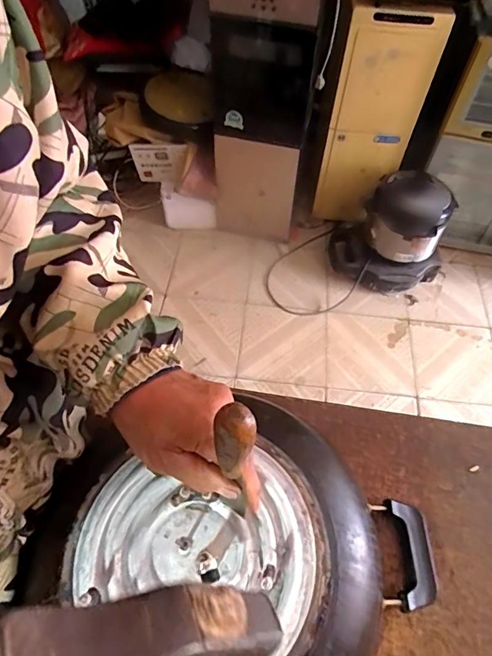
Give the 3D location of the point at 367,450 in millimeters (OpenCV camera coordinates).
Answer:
(155, 153, 575)

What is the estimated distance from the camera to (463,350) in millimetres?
1620

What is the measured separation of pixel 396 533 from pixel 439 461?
0.348 ft

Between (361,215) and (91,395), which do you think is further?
(361,215)

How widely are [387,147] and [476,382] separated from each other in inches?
35.02

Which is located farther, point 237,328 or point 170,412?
point 237,328

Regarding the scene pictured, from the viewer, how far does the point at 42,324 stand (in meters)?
0.355

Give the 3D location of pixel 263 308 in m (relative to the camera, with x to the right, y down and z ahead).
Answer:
(0.069, -0.082, 1.695)

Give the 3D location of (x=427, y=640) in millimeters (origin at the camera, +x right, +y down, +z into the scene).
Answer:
(190, 323, 487)

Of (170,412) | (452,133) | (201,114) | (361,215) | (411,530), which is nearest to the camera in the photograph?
(170,412)

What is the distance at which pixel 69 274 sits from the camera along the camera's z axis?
354 mm

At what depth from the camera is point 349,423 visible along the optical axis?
59.2cm

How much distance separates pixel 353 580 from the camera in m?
0.403

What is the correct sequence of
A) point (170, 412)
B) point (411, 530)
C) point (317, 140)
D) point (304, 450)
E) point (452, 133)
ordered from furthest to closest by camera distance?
point (317, 140) → point (452, 133) → point (411, 530) → point (304, 450) → point (170, 412)

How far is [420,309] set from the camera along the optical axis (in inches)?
66.71

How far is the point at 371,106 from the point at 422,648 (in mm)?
1404

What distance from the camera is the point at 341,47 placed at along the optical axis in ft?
4.310

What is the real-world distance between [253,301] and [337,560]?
4.408ft

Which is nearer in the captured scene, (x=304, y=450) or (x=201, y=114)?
(x=304, y=450)

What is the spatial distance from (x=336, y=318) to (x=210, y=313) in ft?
1.577

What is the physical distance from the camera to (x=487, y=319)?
166.2 centimetres

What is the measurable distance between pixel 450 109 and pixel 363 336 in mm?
803

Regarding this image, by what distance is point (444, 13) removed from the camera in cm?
109.8
